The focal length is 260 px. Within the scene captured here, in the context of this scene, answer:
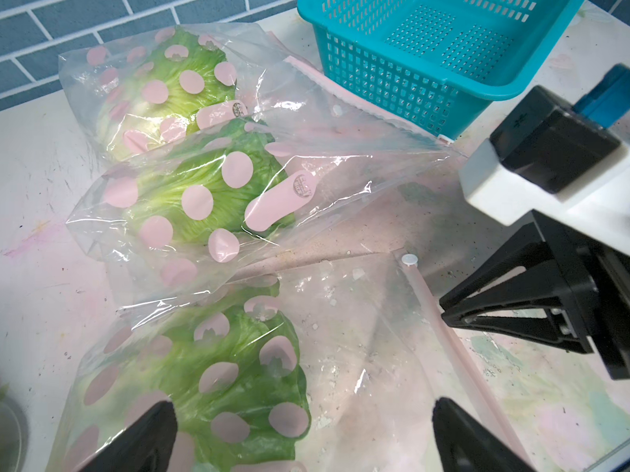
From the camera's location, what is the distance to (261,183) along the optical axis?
0.675 feet

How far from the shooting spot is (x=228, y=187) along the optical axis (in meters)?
0.20

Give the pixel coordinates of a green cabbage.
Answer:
(227,375)

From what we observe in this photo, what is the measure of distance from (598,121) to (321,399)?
24.7 cm

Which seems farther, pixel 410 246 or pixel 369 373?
pixel 410 246

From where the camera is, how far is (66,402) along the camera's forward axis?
0.23 m

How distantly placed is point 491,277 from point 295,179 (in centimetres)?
16.2

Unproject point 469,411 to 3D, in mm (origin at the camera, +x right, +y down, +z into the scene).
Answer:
(139, 149, 236)

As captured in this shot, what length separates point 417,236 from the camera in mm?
311

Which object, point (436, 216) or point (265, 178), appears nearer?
point (265, 178)

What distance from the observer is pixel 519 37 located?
1.449 feet

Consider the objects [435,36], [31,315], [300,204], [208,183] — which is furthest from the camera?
[435,36]

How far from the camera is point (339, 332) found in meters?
0.26

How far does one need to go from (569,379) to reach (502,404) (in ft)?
0.23

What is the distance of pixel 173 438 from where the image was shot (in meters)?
0.09

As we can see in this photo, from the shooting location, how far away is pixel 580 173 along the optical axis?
0.11m

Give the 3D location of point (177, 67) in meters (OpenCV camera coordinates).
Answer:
(-0.151, -0.173, 0.294)

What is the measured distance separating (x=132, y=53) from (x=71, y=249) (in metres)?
0.23
